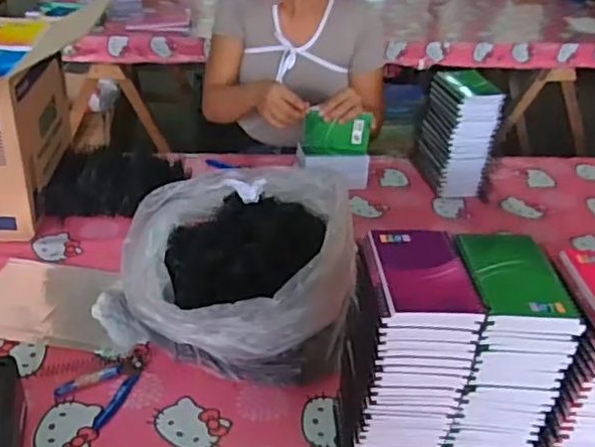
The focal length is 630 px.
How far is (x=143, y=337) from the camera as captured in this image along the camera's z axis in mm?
897

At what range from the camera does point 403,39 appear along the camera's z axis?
241.8 cm

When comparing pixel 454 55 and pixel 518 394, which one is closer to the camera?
pixel 518 394

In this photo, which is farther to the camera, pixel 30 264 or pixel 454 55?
pixel 454 55

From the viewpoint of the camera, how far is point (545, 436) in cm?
66.3

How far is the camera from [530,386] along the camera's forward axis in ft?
2.088

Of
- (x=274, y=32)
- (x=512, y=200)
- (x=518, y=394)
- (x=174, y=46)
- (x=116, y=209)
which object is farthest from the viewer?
(x=174, y=46)

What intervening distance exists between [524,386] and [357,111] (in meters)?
0.749

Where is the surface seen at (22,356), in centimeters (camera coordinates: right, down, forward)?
(-37.5, 18.2, 83.3)

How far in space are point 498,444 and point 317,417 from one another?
21.7cm

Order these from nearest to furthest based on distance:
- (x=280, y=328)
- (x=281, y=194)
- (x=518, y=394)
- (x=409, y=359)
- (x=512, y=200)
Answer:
(x=409, y=359), (x=518, y=394), (x=280, y=328), (x=281, y=194), (x=512, y=200)

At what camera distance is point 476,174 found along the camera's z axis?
1.294 metres

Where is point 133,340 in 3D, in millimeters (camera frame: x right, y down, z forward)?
(-241, 172, 905)

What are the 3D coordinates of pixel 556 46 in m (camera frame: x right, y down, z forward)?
(1.025, -0.701, 2.557)

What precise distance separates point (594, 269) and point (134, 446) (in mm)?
542

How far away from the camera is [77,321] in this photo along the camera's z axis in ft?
3.045

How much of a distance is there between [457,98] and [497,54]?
4.342ft

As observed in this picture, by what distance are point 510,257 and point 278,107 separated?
0.696 m

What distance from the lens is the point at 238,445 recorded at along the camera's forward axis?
743mm

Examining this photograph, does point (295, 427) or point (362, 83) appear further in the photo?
point (362, 83)

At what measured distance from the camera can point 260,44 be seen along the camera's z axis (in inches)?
58.61

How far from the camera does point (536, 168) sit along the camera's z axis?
145.1 centimetres

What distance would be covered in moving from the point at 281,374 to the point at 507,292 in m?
0.331
